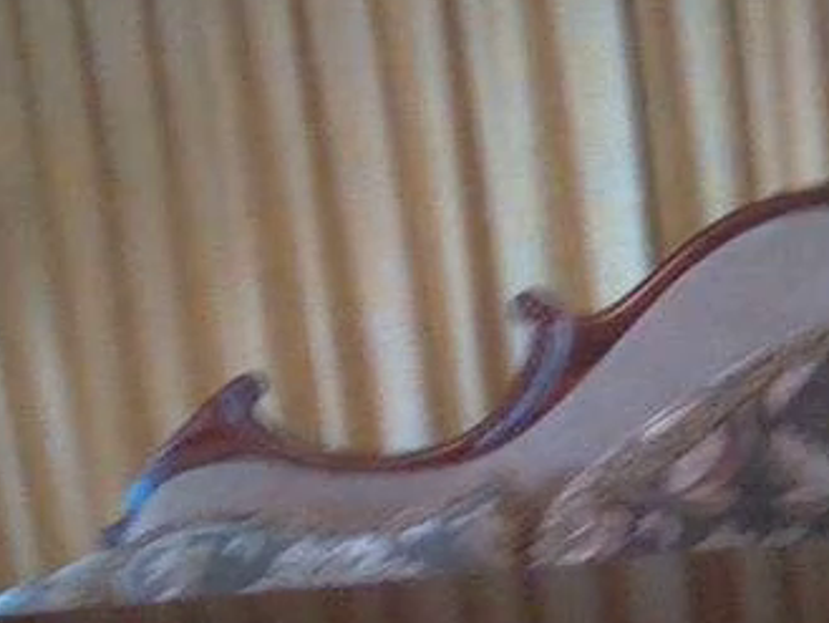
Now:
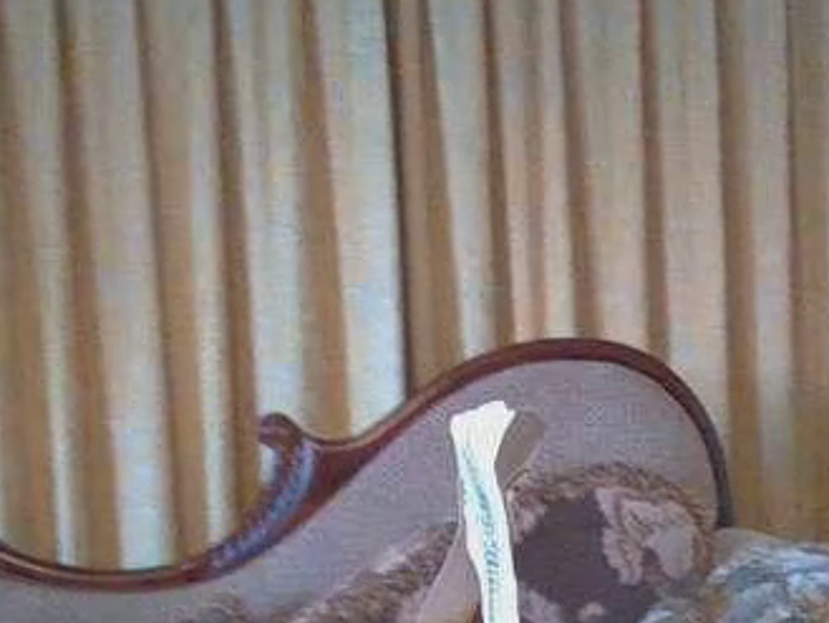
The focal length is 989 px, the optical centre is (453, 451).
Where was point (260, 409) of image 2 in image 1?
[509, 290]
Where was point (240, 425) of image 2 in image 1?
[490, 307]
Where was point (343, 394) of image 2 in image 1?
[591, 267]
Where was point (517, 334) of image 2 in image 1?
[769, 187]
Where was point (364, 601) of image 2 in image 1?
[632, 468]
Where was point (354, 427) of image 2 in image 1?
[604, 298]
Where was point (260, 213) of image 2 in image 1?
[491, 93]
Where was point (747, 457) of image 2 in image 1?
out of view
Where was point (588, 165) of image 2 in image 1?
out of view
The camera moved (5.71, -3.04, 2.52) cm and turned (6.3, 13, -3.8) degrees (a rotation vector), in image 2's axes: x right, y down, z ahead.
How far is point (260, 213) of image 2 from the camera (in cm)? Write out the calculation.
Same point in image 1: (491, 93)
Lens distortion: small
Without the rotation = (491, 93) rotated by (-6.3, -13, 3.8) degrees = (287, 204)
Shift in x = 287 - 260 = 27 px
Pixels from centre = 287 - 453 = -166 px
Depth = (focal length * move right - pixels from centre * move ahead) / shift = (989 * 5.71 - (-166) * 2.52) / 27 = (5647.19 - (-418.32)) / 27 = 6065.51 / 27 = 224.6 cm
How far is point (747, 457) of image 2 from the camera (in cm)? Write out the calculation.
Same point in image 1: out of view, so can't triangulate
Estimated depth ≈ 238.4 cm
